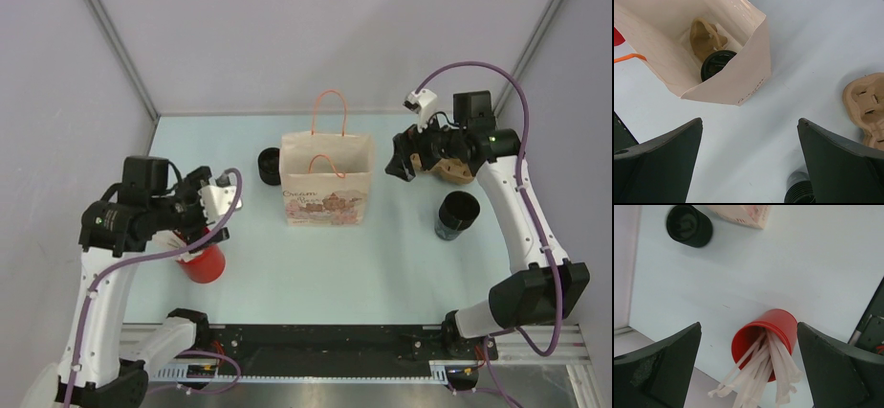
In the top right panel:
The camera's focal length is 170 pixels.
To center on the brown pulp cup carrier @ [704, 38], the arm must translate left.
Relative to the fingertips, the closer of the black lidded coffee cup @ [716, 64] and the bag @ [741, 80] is the bag.
